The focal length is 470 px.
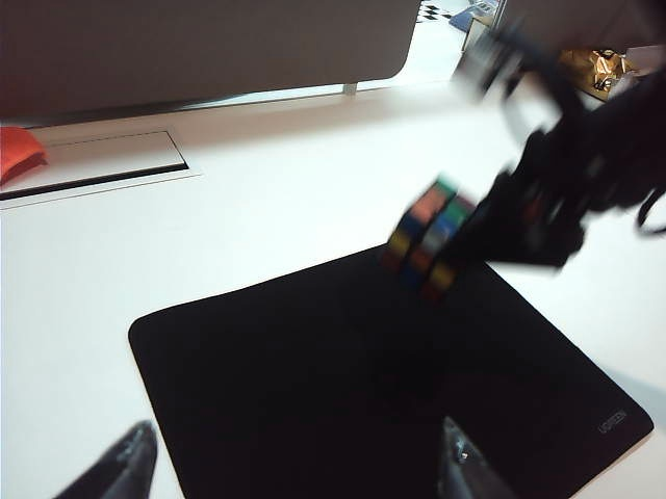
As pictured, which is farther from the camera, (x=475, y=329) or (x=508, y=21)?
(x=508, y=21)

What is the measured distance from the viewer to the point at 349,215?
1.840ft

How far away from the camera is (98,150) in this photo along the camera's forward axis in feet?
1.90

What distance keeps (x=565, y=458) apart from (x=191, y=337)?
31.7cm

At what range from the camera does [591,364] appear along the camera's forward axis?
1.468ft

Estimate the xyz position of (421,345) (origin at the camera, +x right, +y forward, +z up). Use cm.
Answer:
(7.3, 43.2, -8.7)

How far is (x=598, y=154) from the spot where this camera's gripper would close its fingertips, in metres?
0.25

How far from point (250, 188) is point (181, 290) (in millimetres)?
176

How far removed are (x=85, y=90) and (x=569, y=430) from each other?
2.100 feet

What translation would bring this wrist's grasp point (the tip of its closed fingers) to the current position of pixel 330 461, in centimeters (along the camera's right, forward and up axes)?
(0.1, 24.9, -11.5)

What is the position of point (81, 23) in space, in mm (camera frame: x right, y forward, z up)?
(-292, 532, 256)

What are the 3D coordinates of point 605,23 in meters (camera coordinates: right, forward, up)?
(0.557, 1.003, 0.482)

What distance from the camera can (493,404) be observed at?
39.8 cm

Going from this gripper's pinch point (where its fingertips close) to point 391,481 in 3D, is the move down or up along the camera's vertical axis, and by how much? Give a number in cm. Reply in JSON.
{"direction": "down", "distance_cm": 12.8}

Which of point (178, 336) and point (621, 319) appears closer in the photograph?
point (178, 336)

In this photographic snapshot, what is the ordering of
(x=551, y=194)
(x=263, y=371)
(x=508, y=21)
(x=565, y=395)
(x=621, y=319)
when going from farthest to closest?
(x=508, y=21), (x=621, y=319), (x=565, y=395), (x=263, y=371), (x=551, y=194)

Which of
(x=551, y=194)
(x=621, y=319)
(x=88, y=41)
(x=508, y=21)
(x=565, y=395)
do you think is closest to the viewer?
(x=551, y=194)

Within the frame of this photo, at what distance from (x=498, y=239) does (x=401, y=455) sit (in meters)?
0.18

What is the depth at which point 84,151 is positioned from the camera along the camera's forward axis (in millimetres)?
574

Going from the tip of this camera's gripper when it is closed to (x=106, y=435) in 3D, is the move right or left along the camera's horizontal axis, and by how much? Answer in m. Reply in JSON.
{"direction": "left", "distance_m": 0.157}

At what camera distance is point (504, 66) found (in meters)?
0.29

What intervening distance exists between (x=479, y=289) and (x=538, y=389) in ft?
0.39

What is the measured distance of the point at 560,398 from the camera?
41.3 centimetres

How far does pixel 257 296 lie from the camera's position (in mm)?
445

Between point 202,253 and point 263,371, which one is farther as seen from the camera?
point 202,253

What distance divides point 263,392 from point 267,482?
6.9 cm

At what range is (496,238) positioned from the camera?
0.979 feet
